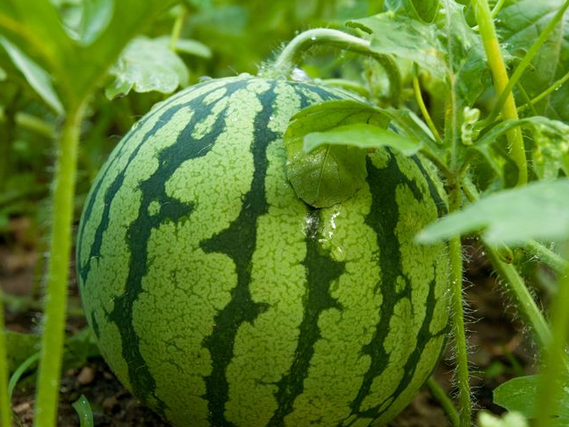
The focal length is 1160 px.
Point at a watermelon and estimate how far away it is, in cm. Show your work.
Position in the image: (260, 272)
Opposite edges: (106, 161), (414, 390)
Span in pixels = √((414 - 106)² + (390 - 161)²) = 384 px
Actual span ≈ 19.6 cm
Distance from the camera = focal length · actual span / span in pixels = 1160 · 19.6 / 384 = 59.2 cm
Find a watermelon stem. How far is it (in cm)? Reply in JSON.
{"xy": [55, 309], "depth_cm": 46.0}
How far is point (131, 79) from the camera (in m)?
0.681
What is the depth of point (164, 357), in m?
0.593
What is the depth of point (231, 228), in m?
0.577
